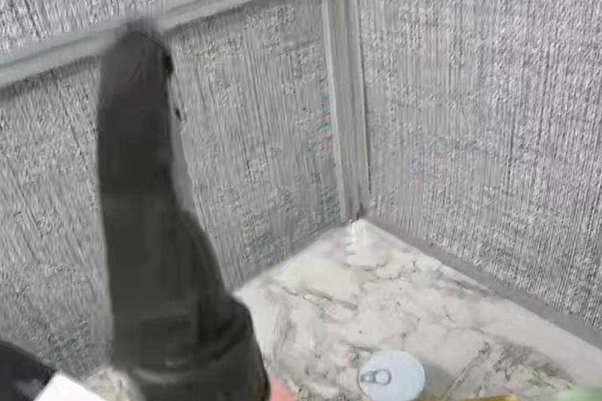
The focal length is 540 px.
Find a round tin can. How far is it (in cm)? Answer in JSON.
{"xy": [393, 374], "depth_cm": 59.7}
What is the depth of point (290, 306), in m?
0.811
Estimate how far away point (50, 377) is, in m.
0.140
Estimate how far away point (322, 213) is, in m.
0.989
